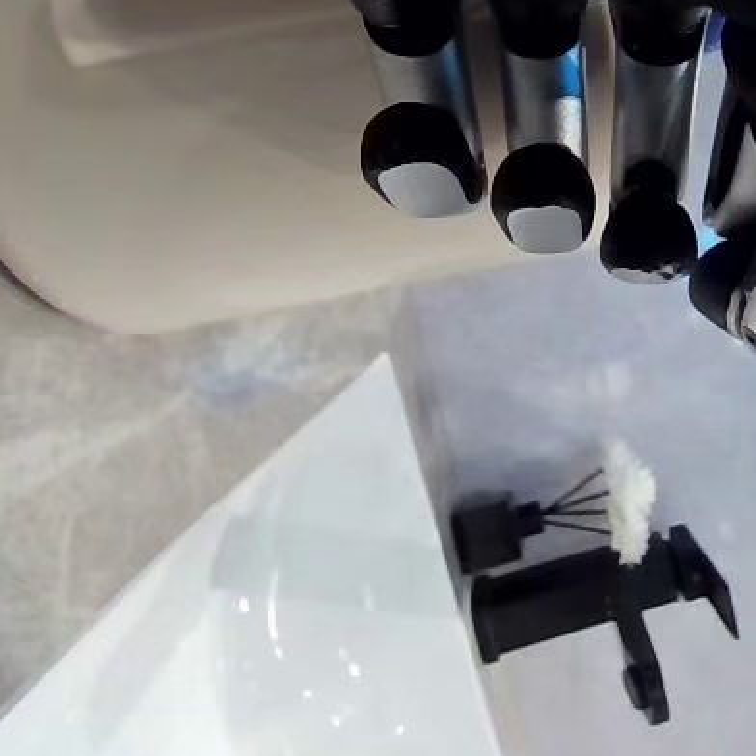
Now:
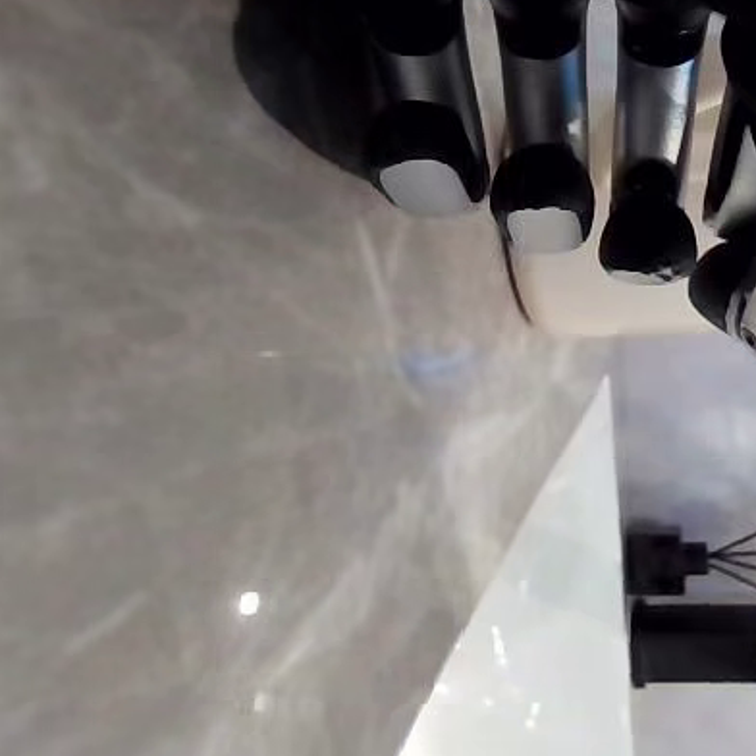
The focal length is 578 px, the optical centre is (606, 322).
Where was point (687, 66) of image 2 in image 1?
on the gripper
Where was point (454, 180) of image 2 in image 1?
on the gripper
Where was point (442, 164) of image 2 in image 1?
on the gripper
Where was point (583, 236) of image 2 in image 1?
on the gripper
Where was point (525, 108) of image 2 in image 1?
on the gripper
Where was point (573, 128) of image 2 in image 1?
on the gripper
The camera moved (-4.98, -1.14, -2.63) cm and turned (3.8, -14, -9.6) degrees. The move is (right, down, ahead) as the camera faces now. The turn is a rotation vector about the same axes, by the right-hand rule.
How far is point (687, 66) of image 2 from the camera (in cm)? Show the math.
Match in image 1: it moves with the camera, so can't triangulate
Depth by eye ≈ 9.2 cm
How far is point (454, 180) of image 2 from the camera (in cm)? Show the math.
Match in image 1: it moves with the camera, so can't triangulate
Depth by eye ≈ 8.4 cm
